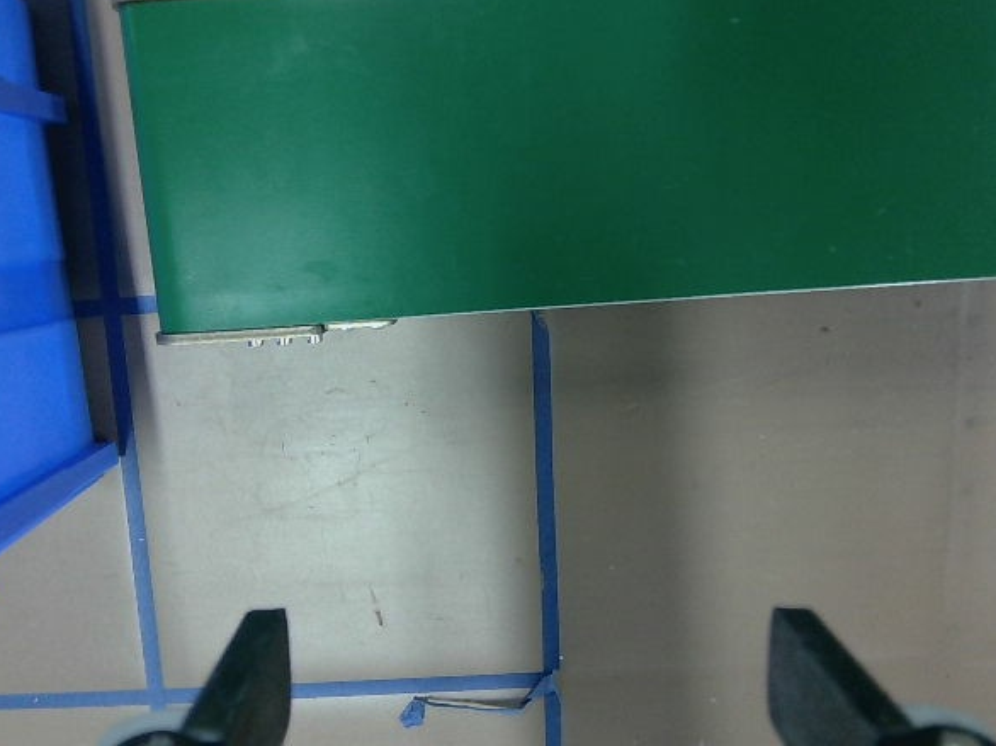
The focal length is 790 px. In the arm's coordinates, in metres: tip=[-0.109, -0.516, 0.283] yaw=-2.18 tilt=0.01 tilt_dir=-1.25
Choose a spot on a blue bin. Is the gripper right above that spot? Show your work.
Blue bin: pixel (12, 449)
Spot straight below the gripper: (497, 389)
Offset right in the image ≈ -0.229 m
Offset up in the image ≈ -0.011 m
Image right, in the arm's axes = (cos(yaw), sin(yaw)) = (cos(-2.18), sin(-2.18)) = (-0.572, -0.820)
Image up, in the arm's axes = (-sin(yaw), cos(yaw)) = (0.820, -0.572)
Move = offset right * image right + offset up * image up = -0.229 * (-0.572, -0.820) + (-0.011) * (0.820, -0.572) = (0.122, 0.194) m
New position = tip + move = (-0.109, -0.516) + (0.122, 0.194) = (0.013, -0.322) m
Length of the move = sqrt(0.122^2 + 0.194^2) = 0.229 m
Lined up (within 0.02 m)? 0.229 >= 0.02, so no
